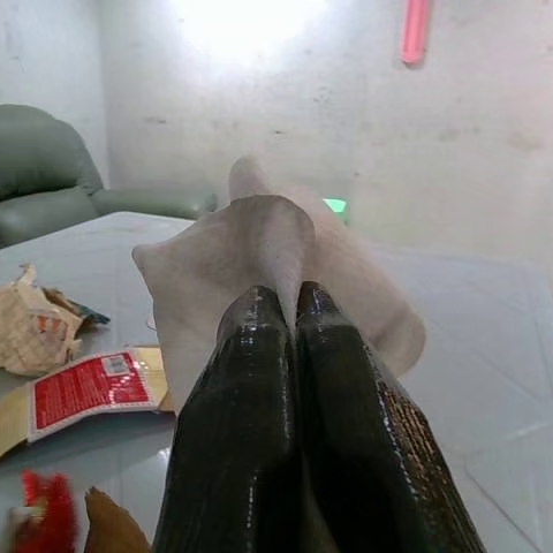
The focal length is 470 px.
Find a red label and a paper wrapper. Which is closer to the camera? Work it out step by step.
Red label: pixel (107, 380), depth ≈ 35.2 cm
Paper wrapper: pixel (277, 239), depth ≈ 10.3 cm
Compare the depths: 10.3 < 35.2
Closer: paper wrapper
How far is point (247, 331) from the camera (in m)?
0.07
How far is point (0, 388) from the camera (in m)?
0.38
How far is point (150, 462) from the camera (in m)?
0.30
